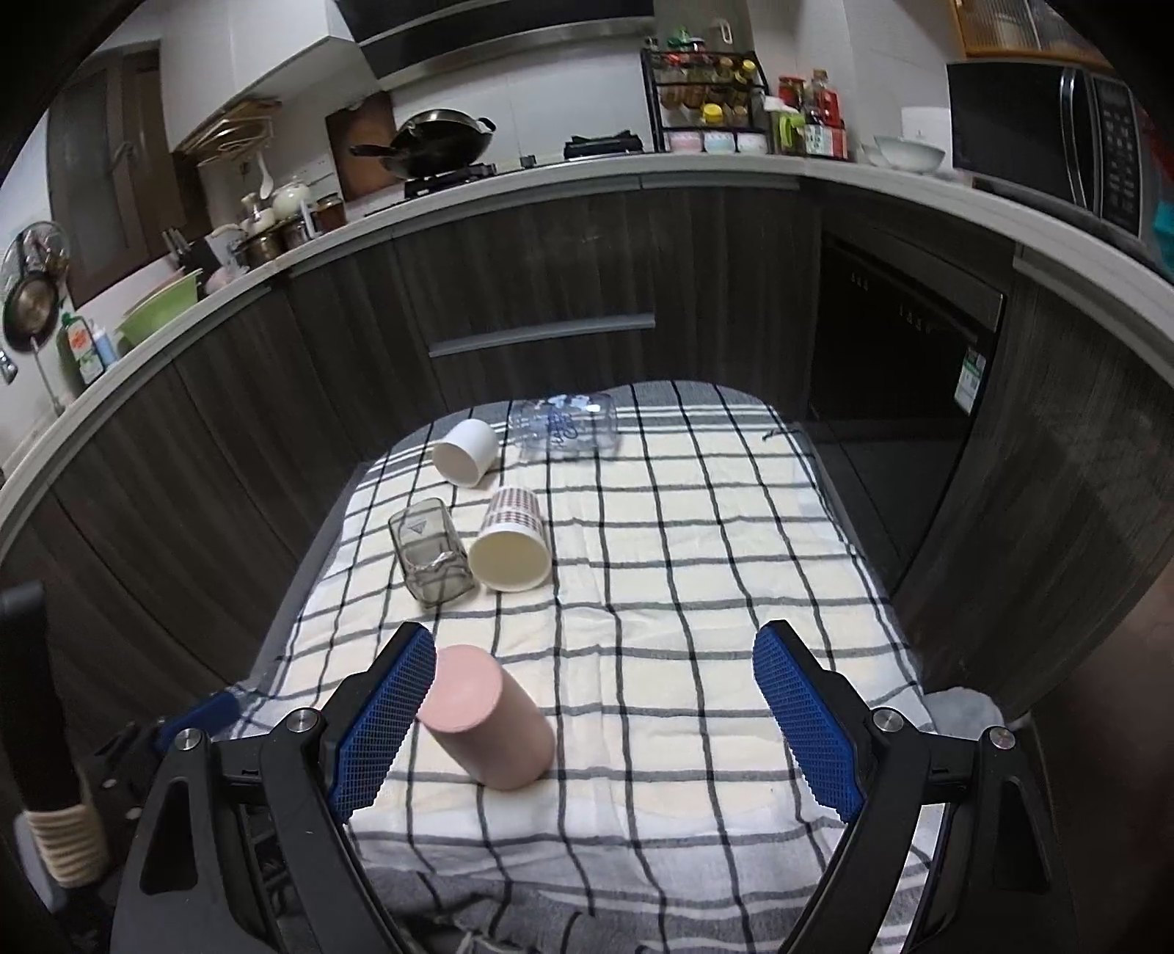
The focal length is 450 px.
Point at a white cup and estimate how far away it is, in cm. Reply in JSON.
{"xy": [462, 455], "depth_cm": 50.8}
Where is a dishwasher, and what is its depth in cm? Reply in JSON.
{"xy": [907, 326], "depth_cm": 55.6}
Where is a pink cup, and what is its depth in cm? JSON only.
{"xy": [478, 713], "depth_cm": 22.1}
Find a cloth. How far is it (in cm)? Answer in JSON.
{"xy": [674, 826], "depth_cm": 24.4}
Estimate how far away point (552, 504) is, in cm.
50.0
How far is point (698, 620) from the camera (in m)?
0.367
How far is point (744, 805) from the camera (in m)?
0.246
